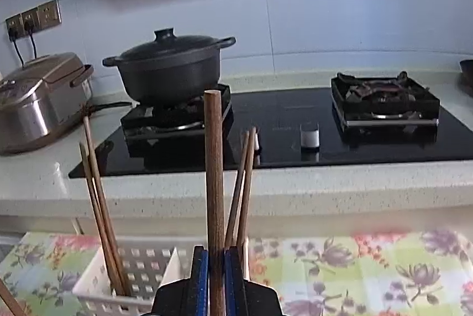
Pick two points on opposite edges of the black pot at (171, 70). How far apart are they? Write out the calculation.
Physical size ≈ 26.1 cm
Opposite edges: (125, 88), (233, 37)
Size in the image = √((233 − 125)² + (88 − 37)²) = 119 px
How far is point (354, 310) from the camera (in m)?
0.374
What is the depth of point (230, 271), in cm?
10.5
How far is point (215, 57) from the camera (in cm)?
69.0
